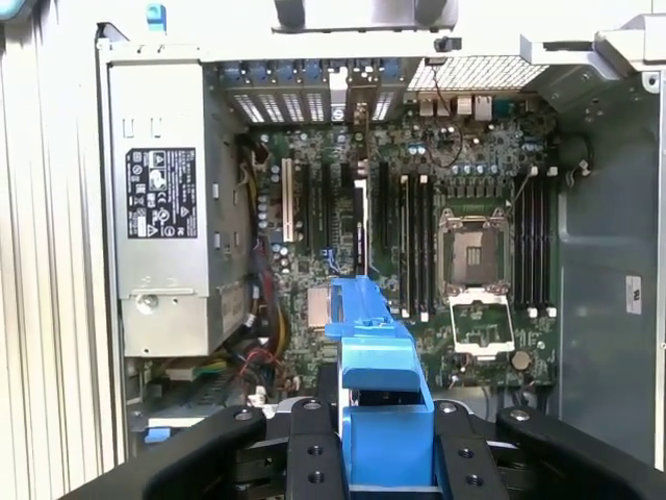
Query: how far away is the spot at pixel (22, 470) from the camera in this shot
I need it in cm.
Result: Roughly 47.2 centimeters
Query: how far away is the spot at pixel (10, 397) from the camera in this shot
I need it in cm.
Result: Roughly 46.8 centimeters
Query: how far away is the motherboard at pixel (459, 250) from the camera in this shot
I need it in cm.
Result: Roughly 43.5 centimeters
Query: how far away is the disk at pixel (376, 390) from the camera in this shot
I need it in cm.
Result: Roughly 9.9 centimeters
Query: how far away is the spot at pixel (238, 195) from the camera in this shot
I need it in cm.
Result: Roughly 39.1 centimeters
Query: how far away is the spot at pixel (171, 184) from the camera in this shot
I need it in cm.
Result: Roughly 28.9 centimeters
